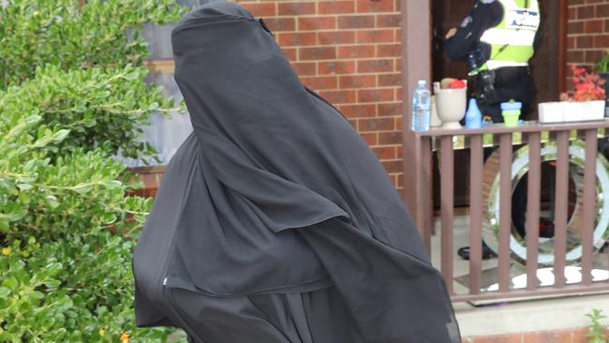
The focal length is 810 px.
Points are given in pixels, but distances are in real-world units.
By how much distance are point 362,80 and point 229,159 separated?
10.2 feet

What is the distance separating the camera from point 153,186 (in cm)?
531

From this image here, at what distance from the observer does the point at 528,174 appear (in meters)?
4.79

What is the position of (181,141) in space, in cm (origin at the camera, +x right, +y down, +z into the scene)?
(-83, -20, 547)

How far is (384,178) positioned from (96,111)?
1919mm

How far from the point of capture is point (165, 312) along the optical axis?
253 cm

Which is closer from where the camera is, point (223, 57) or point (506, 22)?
point (223, 57)

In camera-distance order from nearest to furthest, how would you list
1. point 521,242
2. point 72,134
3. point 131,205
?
1. point 131,205
2. point 72,134
3. point 521,242

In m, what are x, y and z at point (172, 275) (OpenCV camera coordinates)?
(-0.39, 0.31, 2.38)

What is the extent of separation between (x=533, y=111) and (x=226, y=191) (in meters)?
5.37

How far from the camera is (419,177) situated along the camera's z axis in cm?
476

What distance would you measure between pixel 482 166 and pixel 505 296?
79 cm

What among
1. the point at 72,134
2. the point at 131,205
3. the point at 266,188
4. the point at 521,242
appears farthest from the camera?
the point at 521,242

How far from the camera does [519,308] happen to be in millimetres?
4863

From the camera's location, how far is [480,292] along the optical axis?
480cm

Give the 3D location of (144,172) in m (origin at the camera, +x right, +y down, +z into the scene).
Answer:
(-1.05, 0.01, 5.32)

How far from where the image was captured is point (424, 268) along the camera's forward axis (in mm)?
2443

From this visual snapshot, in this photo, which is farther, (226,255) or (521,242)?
(521,242)

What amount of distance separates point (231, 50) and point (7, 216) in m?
1.01

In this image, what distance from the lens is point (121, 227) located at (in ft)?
11.3

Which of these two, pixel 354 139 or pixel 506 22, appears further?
pixel 506 22

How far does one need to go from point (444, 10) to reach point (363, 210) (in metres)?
4.94

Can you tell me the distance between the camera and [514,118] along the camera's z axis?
188 inches
